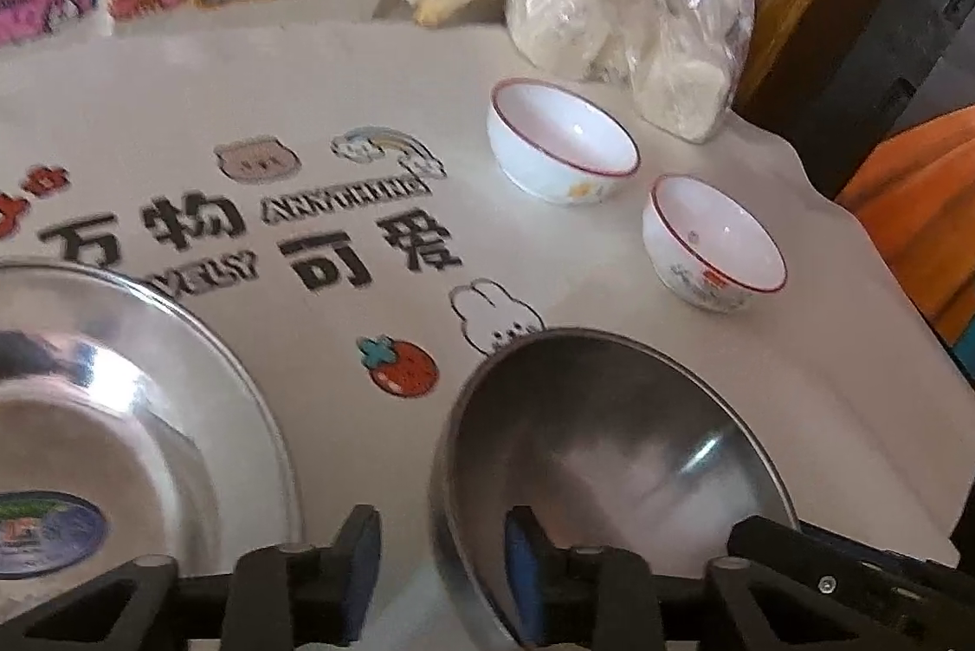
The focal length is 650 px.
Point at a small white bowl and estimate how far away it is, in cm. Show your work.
Position in the image: (545, 162)
Endpoints: (488, 111), (625, 180)
Apparent size = sqrt((625 - 488)^2 + (180 - 111)^2) = 153 px
Real size ≈ 7.7 cm
Distance = focal length * real size / apparent size = 650 * 7.7 / 153 = 32.7 cm
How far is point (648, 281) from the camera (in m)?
0.325
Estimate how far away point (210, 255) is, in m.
0.239
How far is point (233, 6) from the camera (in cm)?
34.4
